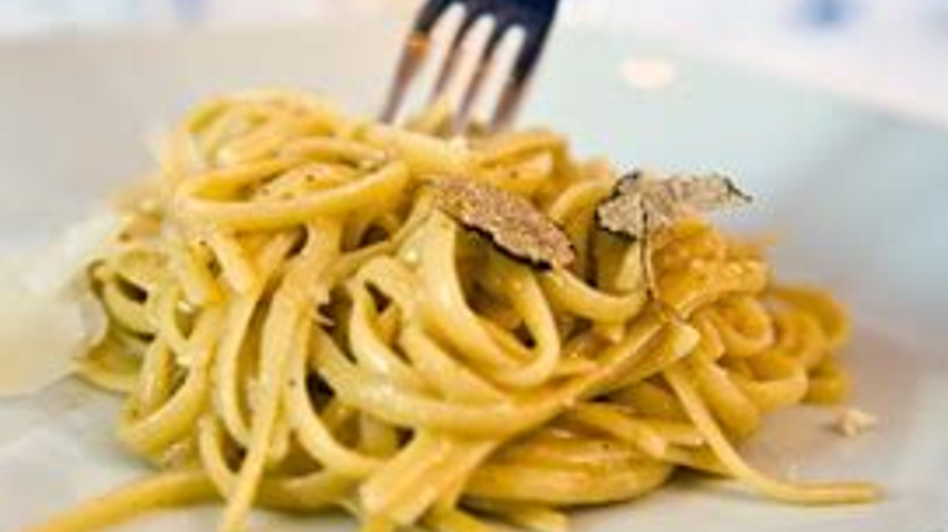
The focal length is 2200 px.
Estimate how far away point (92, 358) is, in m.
0.393
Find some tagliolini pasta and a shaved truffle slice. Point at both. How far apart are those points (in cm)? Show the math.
Tagliolini pasta: at (425, 337), depth: about 36.1 cm
Shaved truffle slice: at (662, 201), depth: about 37.2 cm
Offset across the image: about 4.7 cm
Depth offset = 37.2 - 36.1 = 1.1 cm
Total distance = sqrt(offset across the image^2 + depth offset^2) = sqrt(4.7^2 + 1.1^2) = 4.8 cm
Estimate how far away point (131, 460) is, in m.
0.363
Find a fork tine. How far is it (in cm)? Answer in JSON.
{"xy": [411, 54], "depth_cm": 43.7}
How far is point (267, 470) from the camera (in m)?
0.355
